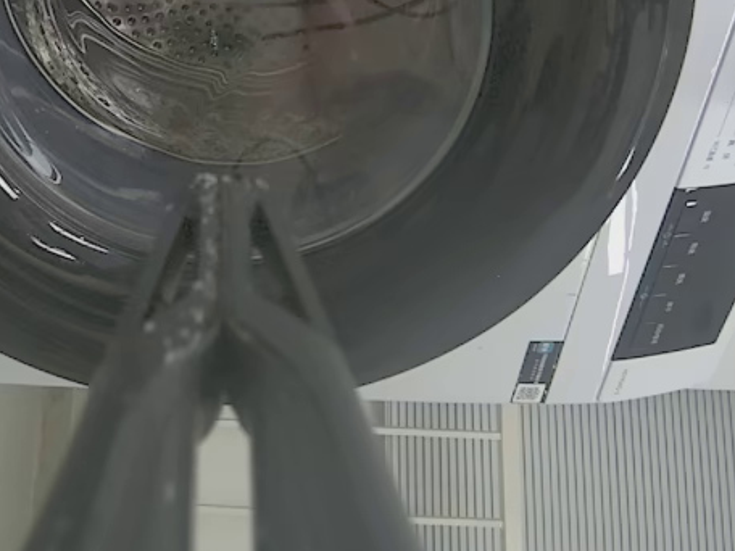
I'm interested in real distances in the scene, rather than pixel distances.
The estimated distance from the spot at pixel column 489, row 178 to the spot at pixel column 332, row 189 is 10.1 cm.
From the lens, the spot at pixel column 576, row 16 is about 40.7 cm away.
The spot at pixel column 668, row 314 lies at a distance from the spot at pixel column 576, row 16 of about 27.5 cm.
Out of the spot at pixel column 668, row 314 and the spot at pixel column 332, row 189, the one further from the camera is the spot at pixel column 668, row 314.
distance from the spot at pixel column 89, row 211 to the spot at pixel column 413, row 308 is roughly 21.5 cm
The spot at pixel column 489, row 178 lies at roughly 46.9 cm from the camera.
